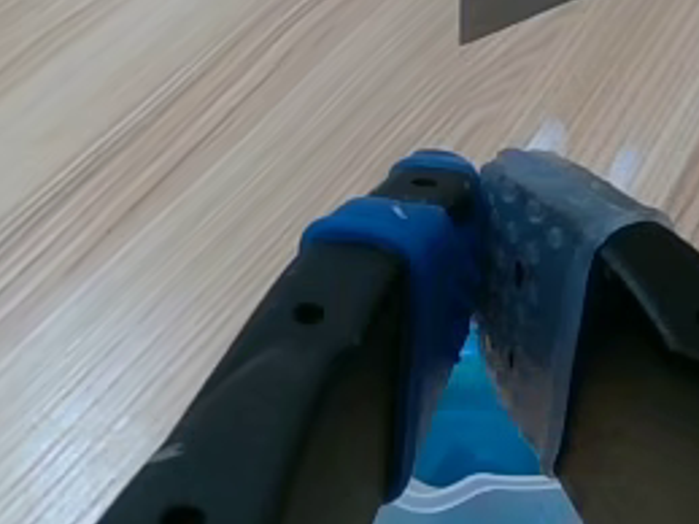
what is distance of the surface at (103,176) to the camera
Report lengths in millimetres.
391

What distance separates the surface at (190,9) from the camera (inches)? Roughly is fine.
18

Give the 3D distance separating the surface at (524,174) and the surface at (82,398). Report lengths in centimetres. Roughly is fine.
24

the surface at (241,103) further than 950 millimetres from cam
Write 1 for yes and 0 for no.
0

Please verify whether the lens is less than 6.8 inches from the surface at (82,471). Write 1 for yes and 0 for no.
0

